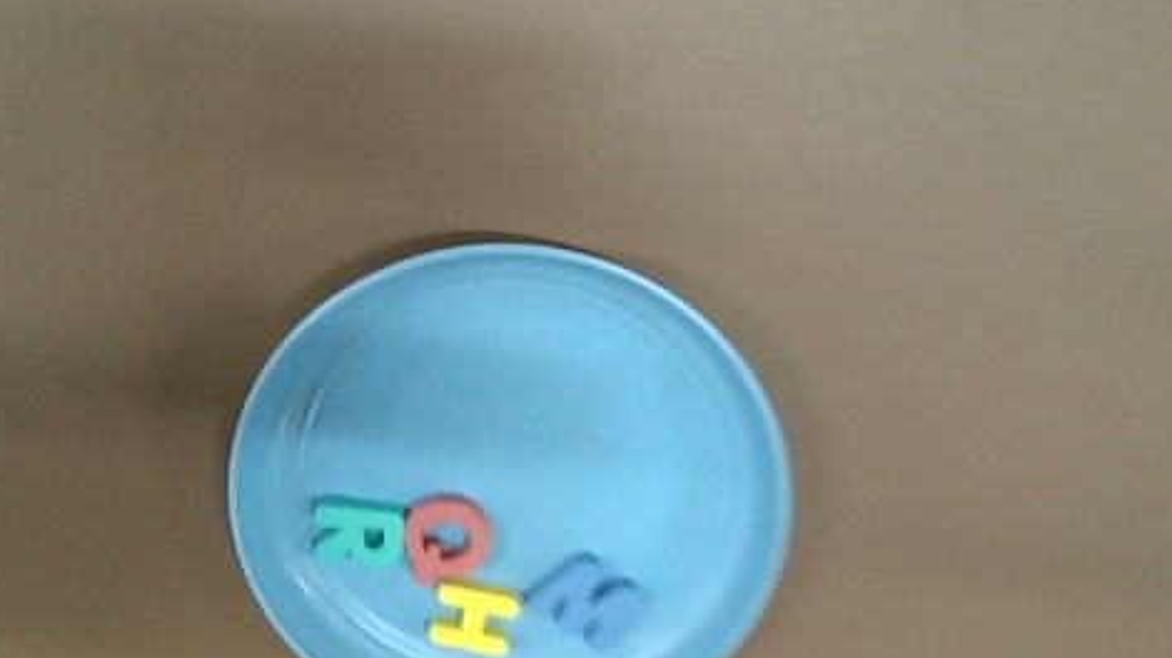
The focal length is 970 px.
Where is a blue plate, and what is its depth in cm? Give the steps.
Pixel: (529, 382)
Edge pixels: (230, 494), (789, 494)
Size in pixels = 789 - 230 = 559 px
Physical size ≈ 19.6 cm
Distance from the camera = focal length · physical size / size in pixels = 970 · 19.6 / 559 = 34.0 cm
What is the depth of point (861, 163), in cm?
31.0
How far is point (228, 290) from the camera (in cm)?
33.6
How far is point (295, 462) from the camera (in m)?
0.354
